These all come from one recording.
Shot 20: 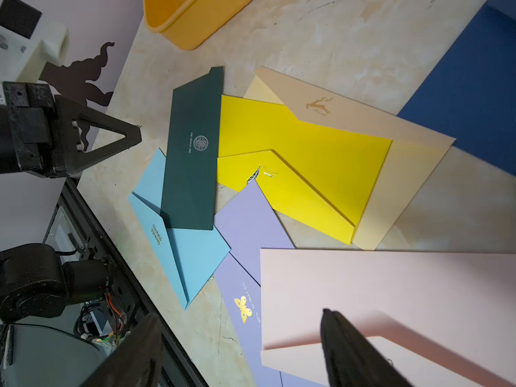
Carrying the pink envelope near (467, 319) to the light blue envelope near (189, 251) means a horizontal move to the left in the frame.
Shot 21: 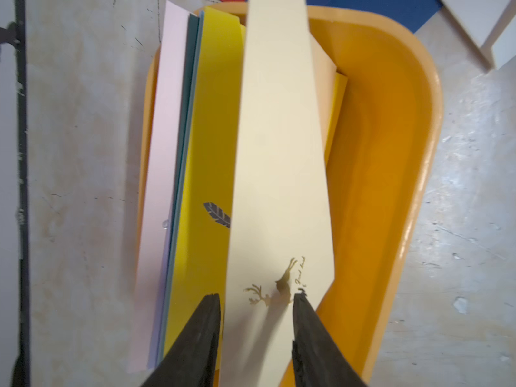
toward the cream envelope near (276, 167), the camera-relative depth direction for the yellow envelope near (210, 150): closer
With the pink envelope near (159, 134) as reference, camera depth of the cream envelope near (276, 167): closer.
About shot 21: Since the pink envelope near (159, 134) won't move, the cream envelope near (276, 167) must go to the left in the image to meet it.
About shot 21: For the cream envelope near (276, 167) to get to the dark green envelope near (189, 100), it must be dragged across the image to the left.
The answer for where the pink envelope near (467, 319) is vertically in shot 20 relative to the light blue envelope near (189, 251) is down.
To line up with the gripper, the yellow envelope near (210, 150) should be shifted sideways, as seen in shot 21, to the right.
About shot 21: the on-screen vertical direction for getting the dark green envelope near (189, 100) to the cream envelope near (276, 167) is down
